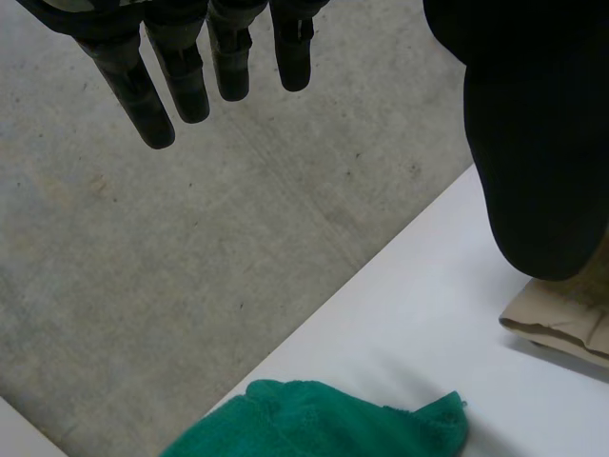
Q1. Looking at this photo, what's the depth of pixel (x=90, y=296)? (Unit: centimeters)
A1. About 60.6cm.

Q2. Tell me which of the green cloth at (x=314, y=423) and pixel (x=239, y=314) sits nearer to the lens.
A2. The green cloth at (x=314, y=423).

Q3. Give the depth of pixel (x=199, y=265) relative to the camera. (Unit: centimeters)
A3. About 64.4cm.

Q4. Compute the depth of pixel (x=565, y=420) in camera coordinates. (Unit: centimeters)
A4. About 23.1cm.

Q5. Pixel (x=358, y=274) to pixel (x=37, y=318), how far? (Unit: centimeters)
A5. About 53.8cm.

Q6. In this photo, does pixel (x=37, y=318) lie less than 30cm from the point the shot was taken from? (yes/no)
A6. No.

